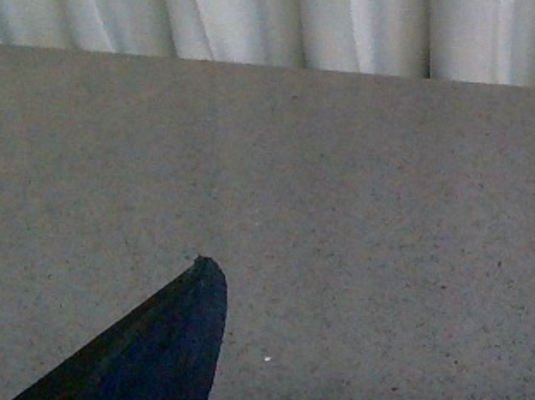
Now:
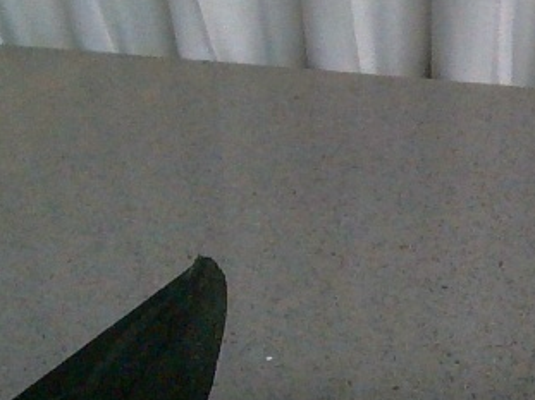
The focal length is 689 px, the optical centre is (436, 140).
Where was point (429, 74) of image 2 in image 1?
[427, 74]
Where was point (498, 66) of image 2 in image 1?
[496, 65]
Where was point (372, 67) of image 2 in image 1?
[370, 67]
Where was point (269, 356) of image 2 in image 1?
[267, 356]
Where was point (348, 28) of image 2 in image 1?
[346, 27]
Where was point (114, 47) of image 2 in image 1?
[112, 46]
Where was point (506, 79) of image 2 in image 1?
[505, 79]
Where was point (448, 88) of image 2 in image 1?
[446, 88]
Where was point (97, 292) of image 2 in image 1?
[94, 293]
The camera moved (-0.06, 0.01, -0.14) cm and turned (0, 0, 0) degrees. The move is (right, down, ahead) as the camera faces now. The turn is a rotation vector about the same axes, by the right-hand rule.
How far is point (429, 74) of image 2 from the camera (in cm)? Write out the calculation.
In image 1: (427, 74)
Lens distortion: small
Without the rotation = (427, 74) rotated by (0, 0, 0) degrees = (427, 74)
Disparity in x = 427 - 429 = -2 px, too small to triangulate
Depth ≈ 72.8 cm
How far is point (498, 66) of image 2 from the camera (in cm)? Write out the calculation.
In image 1: (496, 65)
Lens distortion: small
Without the rotation = (496, 65) rotated by (0, 0, 0) degrees = (496, 65)
Disparity in x = 496 - 498 = -2 px, too small to triangulate
Depth ≈ 68.0 cm
